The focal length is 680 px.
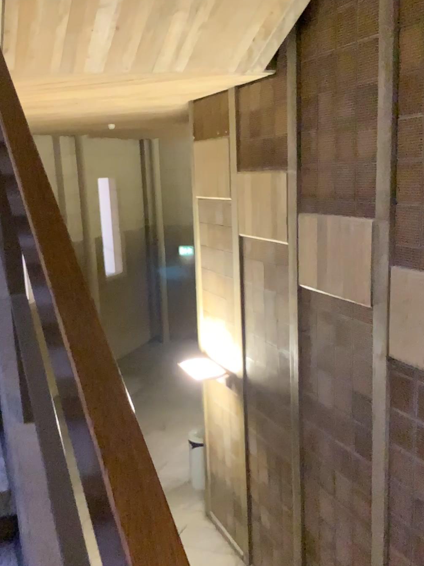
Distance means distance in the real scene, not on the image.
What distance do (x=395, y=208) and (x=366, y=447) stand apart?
68.1 inches

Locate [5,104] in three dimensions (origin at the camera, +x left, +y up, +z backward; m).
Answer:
(0.38, 0.33, -1.26)

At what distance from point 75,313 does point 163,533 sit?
315 millimetres

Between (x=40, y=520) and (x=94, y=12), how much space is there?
380 cm

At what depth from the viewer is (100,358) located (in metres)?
0.69

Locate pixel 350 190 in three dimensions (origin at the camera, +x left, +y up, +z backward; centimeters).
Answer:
(-94, 63, -467)

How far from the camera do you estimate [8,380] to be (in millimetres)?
1643

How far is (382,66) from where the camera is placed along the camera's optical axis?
4.17 metres

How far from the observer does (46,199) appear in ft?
3.20

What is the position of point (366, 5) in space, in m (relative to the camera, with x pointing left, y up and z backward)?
(-0.96, 1.72, -4.34)

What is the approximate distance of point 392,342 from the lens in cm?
438

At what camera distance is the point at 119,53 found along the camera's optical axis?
4.88 m

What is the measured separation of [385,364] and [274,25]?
2.51 metres

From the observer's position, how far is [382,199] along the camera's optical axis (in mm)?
4327

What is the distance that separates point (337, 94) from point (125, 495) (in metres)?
4.50

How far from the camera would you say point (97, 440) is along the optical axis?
615 millimetres

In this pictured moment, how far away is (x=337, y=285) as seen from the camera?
16.1ft
